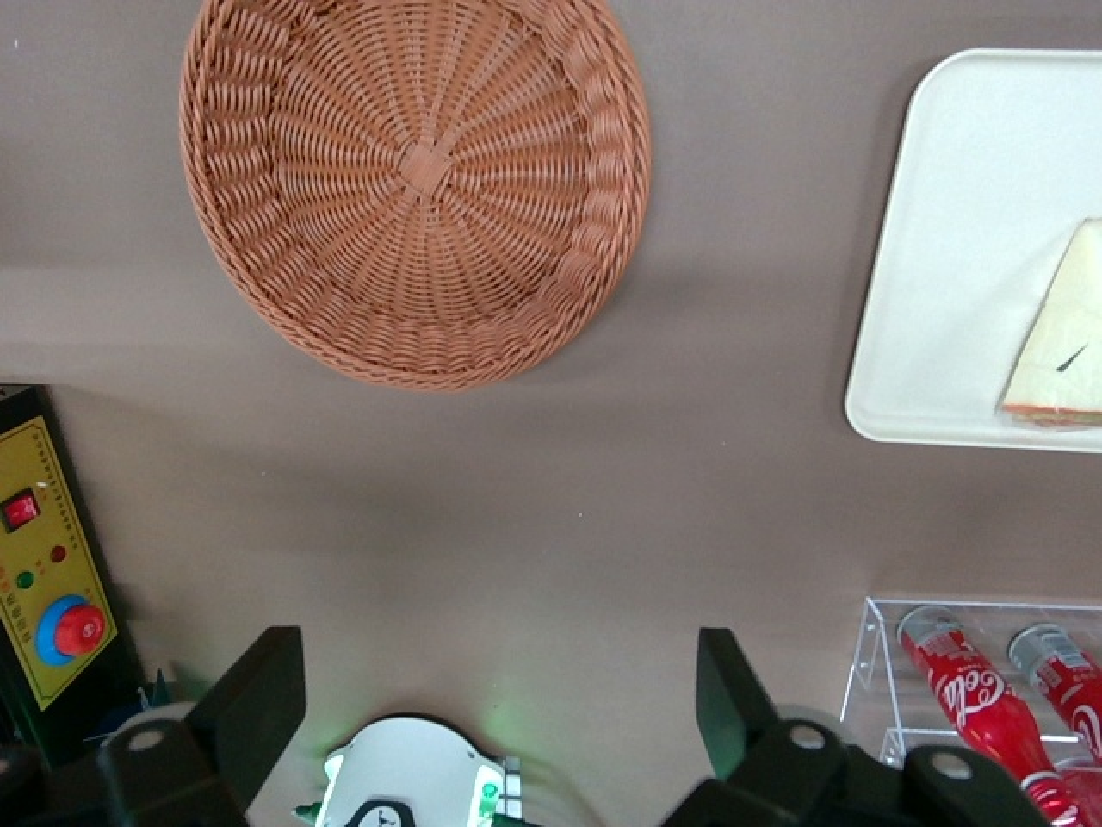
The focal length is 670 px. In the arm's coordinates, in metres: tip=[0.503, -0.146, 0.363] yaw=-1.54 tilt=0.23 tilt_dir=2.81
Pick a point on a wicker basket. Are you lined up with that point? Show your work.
Wicker basket: pixel (415, 217)
Where the gripper would land: (571, 327)
Gap right in the picture ≈ -0.110 m
Gap up in the picture ≈ 0.068 m
Picture right, in the arm's axes = (cos(yaw), sin(yaw)) = (cos(-1.54), sin(-1.54)) = (0.031, -1.000)
Picture up, in the arm's axes = (-sin(yaw), cos(yaw)) = (1.000, 0.031)
Move = gap right × picture right + gap up × picture up = -0.110 × (0.031, -1.000) + 0.068 × (1.000, 0.031) = (0.065, 0.112) m
Target = tip + move = (0.503, -0.146) + (0.065, 0.112) = (0.568, -0.034) m
Length of the move = √(0.065² + 0.112²) = 0.129 m
Lined up (within 0.02 m)? 0.129 ≥ 0.02, so no
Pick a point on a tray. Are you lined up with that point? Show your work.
Tray: pixel (958, 259)
Where the gripper would land: (571, 327)
Gap right in the picture ≈ 0.266 m
Gap up in the picture ≈ 0.038 m
Picture right, in the arm's axes = (cos(yaw), sin(yaw)) = (cos(-1.54), sin(-1.54)) = (0.031, -1.000)
Picture up, in the arm's axes = (-sin(yaw), cos(yaw)) = (1.000, 0.031)
Move = gap right × picture right + gap up × picture up = 0.266 × (0.031, -1.000) + 0.038 × (1.000, 0.031) = (0.046, -0.265) m
Target = tip + move = (0.503, -0.146) + (0.046, -0.265) = (0.549, -0.411) m
Length of the move = √(0.046² + (-0.265)²) = 0.269 m
Lined up (within 0.02 m)? 0.269 ≥ 0.02, so no
